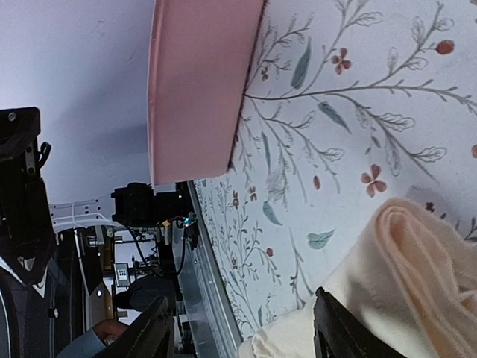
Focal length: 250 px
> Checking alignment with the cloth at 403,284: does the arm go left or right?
Right
